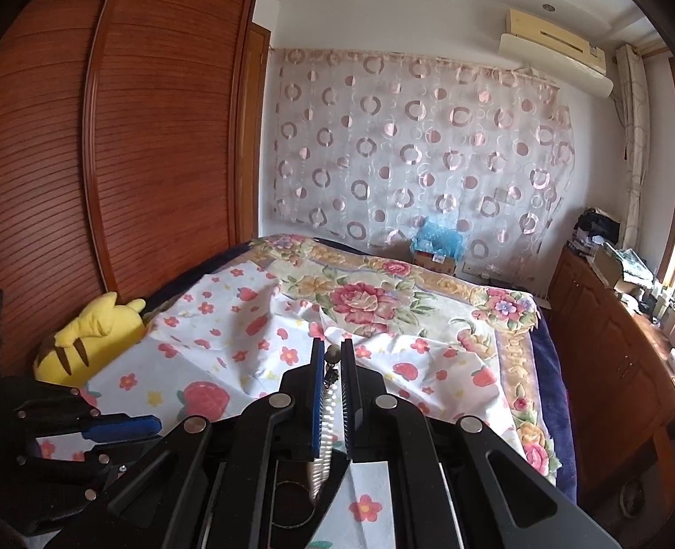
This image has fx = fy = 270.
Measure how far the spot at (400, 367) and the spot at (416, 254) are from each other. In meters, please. The distance separating the spot at (400, 367) and the spot at (416, 254) is roughly 1.14 meters.
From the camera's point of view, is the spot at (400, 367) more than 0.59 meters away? Yes
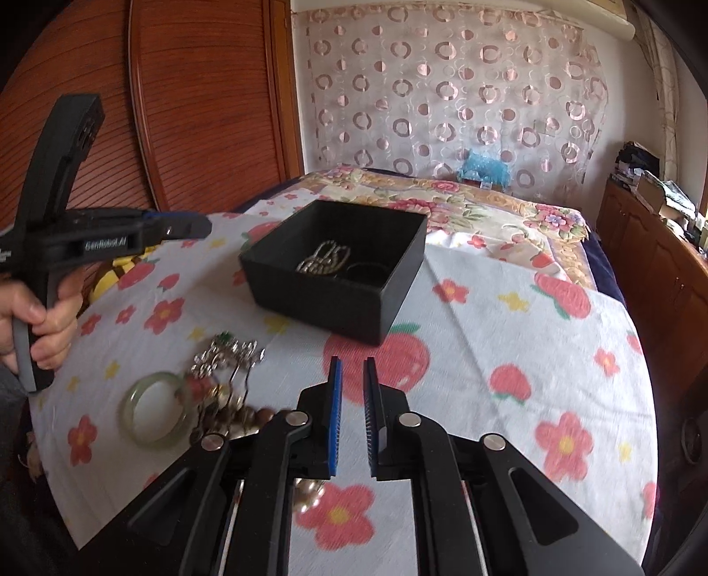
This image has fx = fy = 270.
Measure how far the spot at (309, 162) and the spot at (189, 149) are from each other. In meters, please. The distance separating the spot at (309, 162) and the spot at (189, 149) is roughly 1.58 meters.
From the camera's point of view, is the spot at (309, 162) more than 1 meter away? Yes
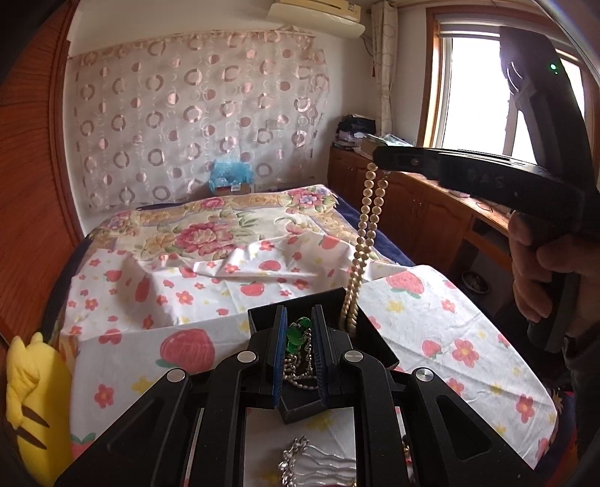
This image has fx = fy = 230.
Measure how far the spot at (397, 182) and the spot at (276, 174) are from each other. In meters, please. The distance separating the spot at (397, 182) and the spot at (276, 174) is roughly 1.07 meters.
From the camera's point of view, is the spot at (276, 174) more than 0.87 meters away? Yes
